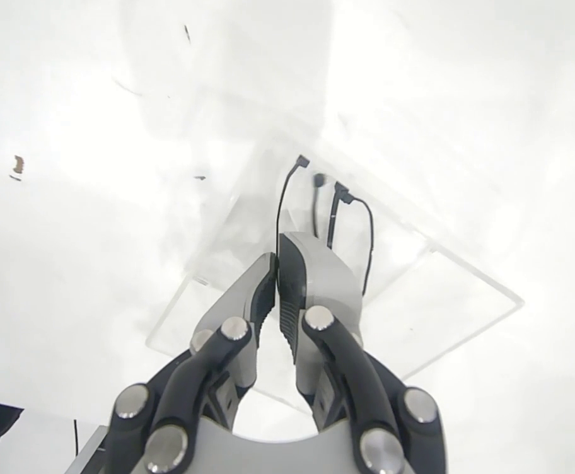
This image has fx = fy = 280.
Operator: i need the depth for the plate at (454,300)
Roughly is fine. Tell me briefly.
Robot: Depth: 0.14 metres.
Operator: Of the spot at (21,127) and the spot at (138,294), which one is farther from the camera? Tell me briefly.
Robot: The spot at (138,294), by depth.
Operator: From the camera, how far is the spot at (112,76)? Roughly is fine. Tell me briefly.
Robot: 0.10 metres, roughly.
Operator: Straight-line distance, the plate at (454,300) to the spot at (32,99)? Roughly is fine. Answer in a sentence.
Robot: My estimate is 0.20 metres.
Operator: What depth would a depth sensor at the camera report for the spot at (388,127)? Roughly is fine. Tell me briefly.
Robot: About 0.10 metres.
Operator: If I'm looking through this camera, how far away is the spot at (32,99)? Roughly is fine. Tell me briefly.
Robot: 0.10 metres from the camera.
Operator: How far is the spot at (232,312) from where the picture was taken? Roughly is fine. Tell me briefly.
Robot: 0.09 metres or so.
